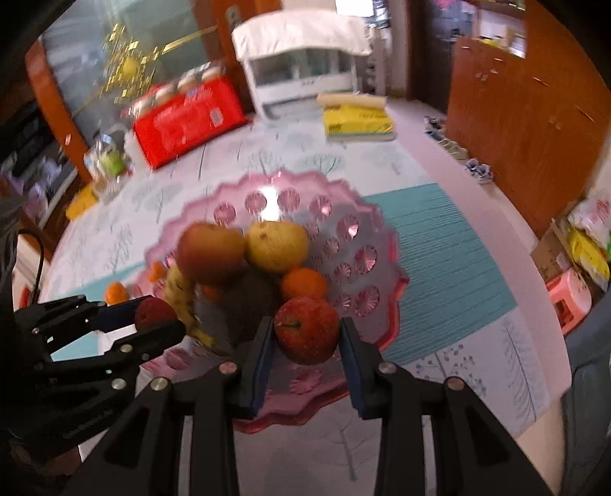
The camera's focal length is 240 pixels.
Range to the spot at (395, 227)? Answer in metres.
0.286 metres

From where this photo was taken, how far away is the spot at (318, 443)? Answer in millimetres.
167 millimetres

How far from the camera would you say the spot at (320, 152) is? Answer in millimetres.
405 millimetres

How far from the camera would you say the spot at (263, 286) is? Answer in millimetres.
205 millimetres

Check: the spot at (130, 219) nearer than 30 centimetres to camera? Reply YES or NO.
NO

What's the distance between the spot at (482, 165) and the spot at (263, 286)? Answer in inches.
74.3 inches

